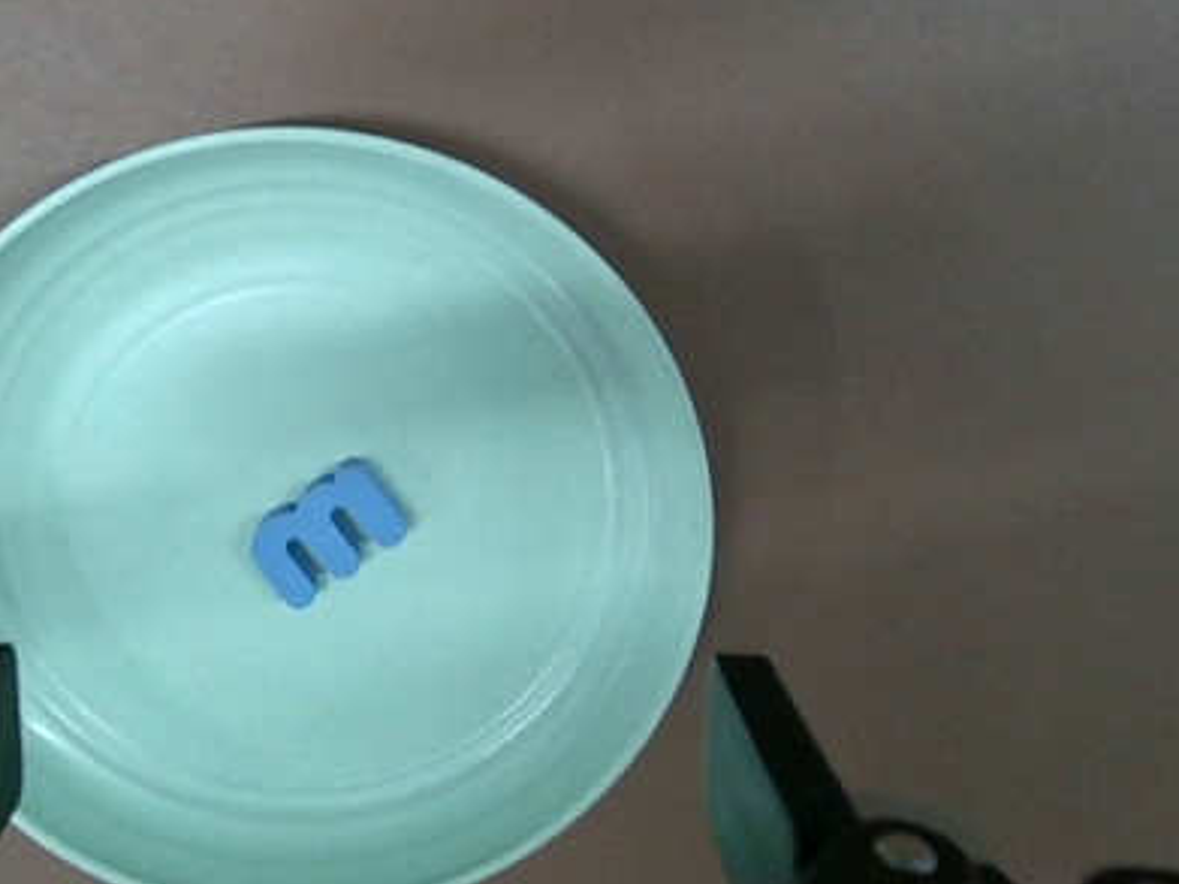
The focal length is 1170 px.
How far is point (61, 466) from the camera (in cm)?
29.0
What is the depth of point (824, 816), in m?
0.12
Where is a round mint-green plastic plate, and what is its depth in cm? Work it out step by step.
Location: (233, 315)
Opposite edges: (42, 203), (545, 836)
Span in the image = sqrt((545 - 42)**2 + (836 - 203)**2) = 809 px
Physical span ~ 19.7 cm
Depth = focal length * physical span / span in the image = 1170 * 19.7 / 809 = 28.5 cm
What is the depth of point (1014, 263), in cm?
29.6
